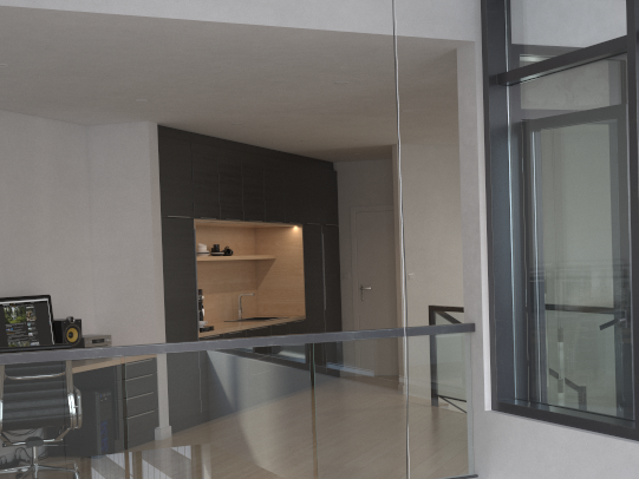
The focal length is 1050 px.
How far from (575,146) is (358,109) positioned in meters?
3.36

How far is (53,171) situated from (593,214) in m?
4.96

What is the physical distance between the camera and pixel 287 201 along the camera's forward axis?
11.7 m

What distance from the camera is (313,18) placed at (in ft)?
18.2

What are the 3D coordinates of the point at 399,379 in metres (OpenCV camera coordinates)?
(0.45, 0.78, 5.81)

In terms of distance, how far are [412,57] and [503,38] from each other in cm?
64

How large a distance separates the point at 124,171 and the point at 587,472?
5260 millimetres

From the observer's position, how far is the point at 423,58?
253 inches

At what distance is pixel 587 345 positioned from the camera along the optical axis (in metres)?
5.32

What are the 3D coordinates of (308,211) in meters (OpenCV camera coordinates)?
(-0.12, -0.32, 12.28)

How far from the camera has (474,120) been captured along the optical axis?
5.97 meters

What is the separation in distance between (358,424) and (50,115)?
413 cm

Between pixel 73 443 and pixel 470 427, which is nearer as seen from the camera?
pixel 73 443

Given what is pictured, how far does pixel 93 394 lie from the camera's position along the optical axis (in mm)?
5134

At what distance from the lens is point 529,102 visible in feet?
18.9

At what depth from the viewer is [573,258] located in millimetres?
5421

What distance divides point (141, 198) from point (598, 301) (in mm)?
4794

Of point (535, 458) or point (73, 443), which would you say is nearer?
point (73, 443)

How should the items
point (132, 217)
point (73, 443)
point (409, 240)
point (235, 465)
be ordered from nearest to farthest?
point (73, 443)
point (235, 465)
point (132, 217)
point (409, 240)

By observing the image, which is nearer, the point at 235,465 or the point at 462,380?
the point at 235,465

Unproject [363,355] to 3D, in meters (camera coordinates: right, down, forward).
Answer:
(0.24, 0.64, 5.73)

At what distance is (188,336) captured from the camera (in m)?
9.45

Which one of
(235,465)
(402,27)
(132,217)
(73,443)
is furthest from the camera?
(132,217)
